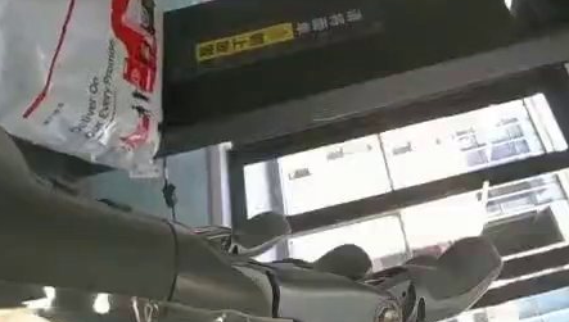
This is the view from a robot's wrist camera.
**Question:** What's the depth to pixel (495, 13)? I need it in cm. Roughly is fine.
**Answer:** approximately 44 centimeters

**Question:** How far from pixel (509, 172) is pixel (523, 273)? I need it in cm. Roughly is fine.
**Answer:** approximately 45 centimeters

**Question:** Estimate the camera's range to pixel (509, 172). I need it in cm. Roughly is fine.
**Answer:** approximately 235 centimeters

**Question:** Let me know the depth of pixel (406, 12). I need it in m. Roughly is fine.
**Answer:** approximately 0.46 meters

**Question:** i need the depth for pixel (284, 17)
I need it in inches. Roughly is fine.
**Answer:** approximately 19 inches

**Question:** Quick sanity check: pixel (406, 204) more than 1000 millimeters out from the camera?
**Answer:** yep

